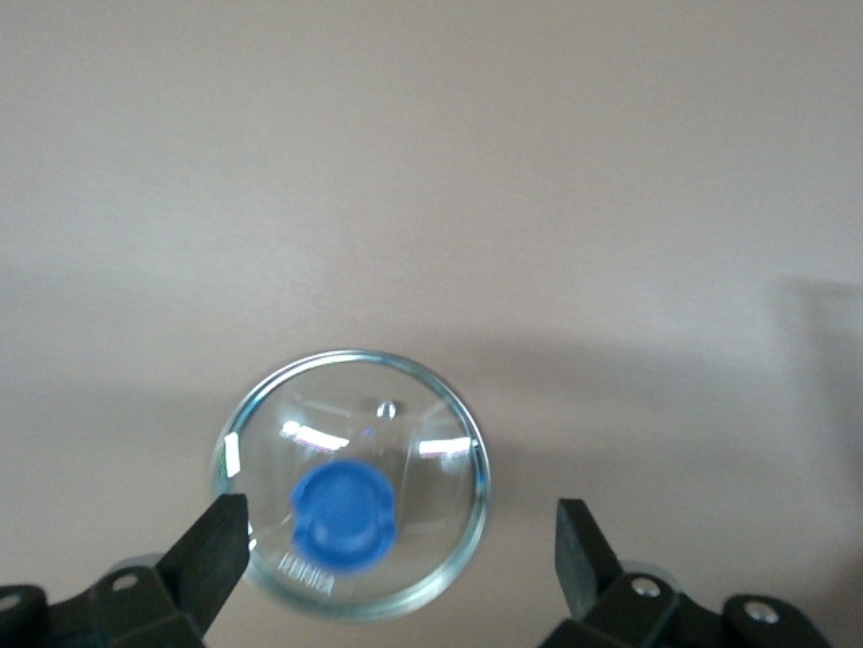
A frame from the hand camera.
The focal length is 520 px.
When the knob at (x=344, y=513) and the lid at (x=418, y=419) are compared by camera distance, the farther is the lid.
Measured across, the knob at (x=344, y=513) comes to 0.055 m.
